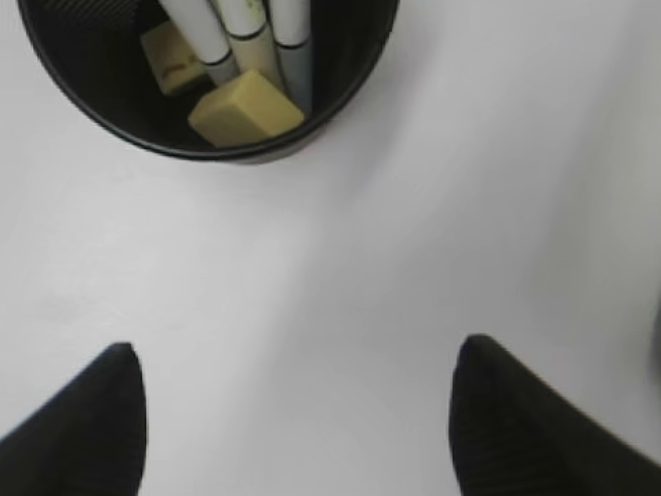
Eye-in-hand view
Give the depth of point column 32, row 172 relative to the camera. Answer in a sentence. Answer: Its depth is about 0.241 meters.
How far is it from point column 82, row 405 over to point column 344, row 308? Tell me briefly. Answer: Somewhere around 0.163 meters.
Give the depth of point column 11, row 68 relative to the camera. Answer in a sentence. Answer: That's 0.236 meters.
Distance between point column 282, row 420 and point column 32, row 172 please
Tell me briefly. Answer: About 0.129 meters.
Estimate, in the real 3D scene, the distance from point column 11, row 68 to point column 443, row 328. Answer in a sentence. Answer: It comes to 0.181 meters.
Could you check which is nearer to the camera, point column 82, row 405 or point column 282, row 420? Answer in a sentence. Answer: It's point column 82, row 405.
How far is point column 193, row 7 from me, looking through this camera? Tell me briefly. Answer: Depth: 0.161 meters.
